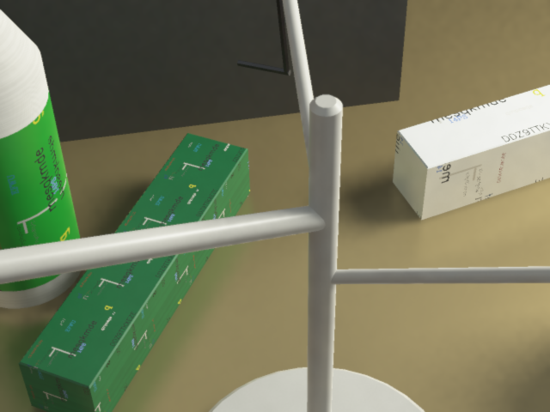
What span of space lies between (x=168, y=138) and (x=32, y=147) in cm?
18.2

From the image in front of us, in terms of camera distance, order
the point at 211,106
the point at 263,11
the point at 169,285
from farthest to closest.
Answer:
the point at 211,106 → the point at 263,11 → the point at 169,285

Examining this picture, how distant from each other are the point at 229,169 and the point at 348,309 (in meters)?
0.111

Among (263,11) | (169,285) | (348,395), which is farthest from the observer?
(263,11)

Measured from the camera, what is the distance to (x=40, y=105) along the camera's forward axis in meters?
0.526

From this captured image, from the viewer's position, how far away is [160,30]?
2.151 ft

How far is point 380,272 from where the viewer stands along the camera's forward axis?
38.3 centimetres

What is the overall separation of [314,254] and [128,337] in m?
0.188

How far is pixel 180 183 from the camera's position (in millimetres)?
616

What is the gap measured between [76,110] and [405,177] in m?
0.221

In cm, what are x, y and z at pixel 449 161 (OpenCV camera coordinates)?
(10.3, -2.6, 61.8)

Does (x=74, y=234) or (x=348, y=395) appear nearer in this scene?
(x=348, y=395)

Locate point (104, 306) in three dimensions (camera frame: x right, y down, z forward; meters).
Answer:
(-0.090, 0.053, 0.549)

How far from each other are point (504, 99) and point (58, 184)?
0.284 metres

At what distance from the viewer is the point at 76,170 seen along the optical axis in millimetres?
683

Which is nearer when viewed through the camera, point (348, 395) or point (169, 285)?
point (348, 395)

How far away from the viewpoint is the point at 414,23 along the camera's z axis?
79.7cm

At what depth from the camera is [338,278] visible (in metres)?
0.392

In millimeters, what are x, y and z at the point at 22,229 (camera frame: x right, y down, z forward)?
(-136, 13, 558)

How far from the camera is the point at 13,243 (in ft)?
1.845

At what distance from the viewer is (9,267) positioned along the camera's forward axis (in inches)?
11.39

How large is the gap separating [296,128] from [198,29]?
3.95 inches
